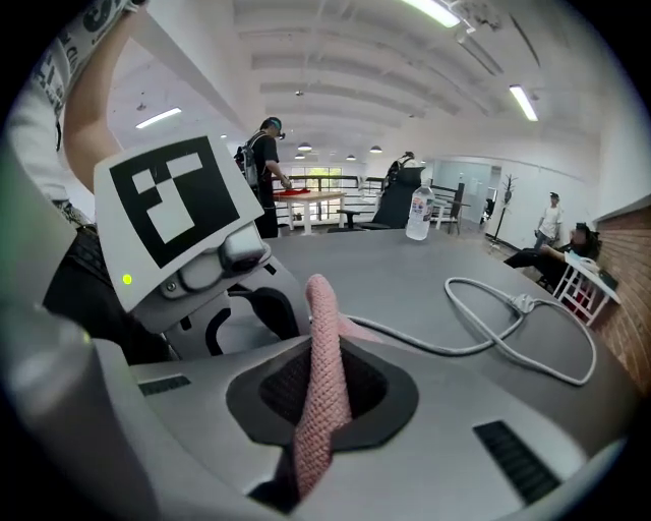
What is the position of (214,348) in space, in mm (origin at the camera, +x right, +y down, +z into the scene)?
(-81, 65, 86)

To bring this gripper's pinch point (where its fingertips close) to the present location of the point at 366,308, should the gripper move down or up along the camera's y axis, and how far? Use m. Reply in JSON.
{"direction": "down", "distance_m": 0.024}

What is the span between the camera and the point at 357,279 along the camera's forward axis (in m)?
0.289

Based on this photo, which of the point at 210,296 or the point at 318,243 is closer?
the point at 210,296

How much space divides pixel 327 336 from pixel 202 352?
0.285 ft

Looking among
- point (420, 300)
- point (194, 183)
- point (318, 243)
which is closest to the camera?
point (194, 183)

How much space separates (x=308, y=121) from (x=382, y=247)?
5.595 meters

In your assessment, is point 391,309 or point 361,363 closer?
point 361,363

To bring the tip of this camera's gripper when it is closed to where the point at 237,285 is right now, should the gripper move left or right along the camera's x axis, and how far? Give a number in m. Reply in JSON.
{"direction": "left", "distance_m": 0.063}

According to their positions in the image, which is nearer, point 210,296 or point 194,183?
point 194,183

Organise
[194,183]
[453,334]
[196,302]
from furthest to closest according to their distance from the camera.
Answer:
[453,334], [196,302], [194,183]

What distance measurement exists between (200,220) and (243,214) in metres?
0.027

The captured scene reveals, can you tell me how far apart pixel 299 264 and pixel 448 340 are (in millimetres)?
303

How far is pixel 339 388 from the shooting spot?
2.57 inches

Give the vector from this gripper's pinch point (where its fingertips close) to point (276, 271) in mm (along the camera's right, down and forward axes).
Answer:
(-38, -41, 27)

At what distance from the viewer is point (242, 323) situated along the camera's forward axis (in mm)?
191

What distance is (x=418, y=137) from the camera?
149.20 inches

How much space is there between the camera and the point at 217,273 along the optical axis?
0.085 metres

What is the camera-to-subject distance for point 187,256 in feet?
0.202

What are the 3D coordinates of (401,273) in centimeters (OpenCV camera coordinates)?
(15.9, 3.2, 30.7)

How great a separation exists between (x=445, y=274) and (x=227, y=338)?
0.427 metres

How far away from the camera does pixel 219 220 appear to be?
74 mm

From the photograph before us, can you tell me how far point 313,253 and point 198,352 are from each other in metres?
0.322

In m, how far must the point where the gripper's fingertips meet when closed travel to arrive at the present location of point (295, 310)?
0.038

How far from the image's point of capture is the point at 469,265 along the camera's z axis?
33.4 centimetres

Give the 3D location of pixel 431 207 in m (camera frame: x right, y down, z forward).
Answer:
(0.344, -0.167, 0.431)

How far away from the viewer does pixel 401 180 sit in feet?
4.020
